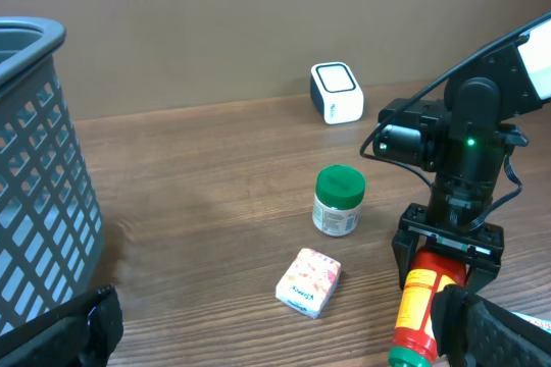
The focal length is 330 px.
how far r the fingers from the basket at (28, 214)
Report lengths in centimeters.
28.1 cm
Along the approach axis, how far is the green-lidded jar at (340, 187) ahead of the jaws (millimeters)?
322 mm
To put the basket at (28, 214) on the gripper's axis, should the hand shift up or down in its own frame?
down
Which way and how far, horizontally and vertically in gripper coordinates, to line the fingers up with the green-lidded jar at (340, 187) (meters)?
right by 0.077 m, down by 0.124 m
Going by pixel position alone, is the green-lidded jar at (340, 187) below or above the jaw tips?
above
